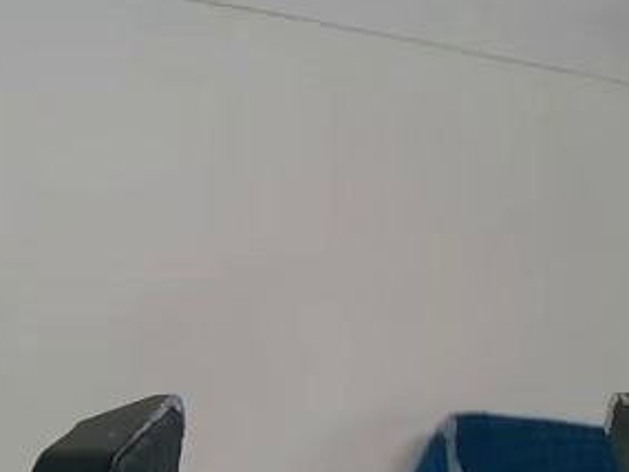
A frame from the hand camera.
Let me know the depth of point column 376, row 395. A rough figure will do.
0.18 m
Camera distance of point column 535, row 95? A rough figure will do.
0.31 m
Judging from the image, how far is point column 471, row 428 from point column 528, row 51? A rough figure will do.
0.20 m
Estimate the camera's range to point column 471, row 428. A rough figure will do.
0.17 m
